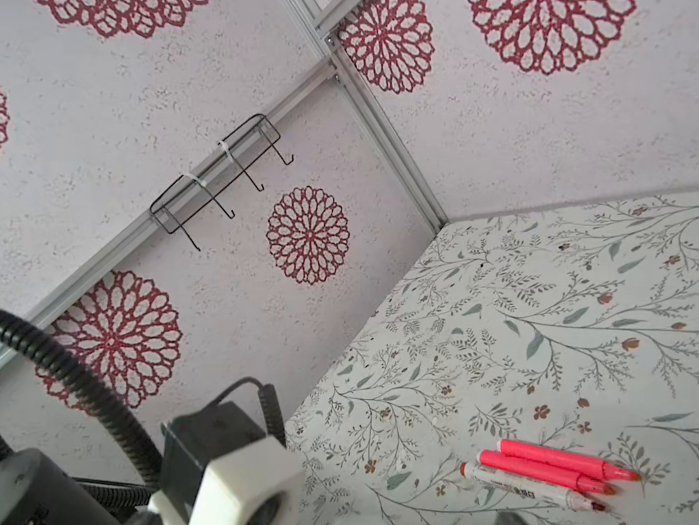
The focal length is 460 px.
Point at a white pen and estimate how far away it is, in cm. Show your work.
Location: (530, 488)
Edge pixels: (460, 469), (605, 509)
Apparent size = sqrt((605 - 460)**2 + (509 - 469)**2) = 150 px
True size ~ 12.4 cm
Depth = focal length * true size / apparent size = 460 * 12.4 / 150 = 38.0 cm
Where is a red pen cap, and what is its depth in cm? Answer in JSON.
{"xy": [589, 465], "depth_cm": 37.2}
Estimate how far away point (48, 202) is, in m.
0.660
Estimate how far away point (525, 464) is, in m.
0.407
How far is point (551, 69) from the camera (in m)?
0.614
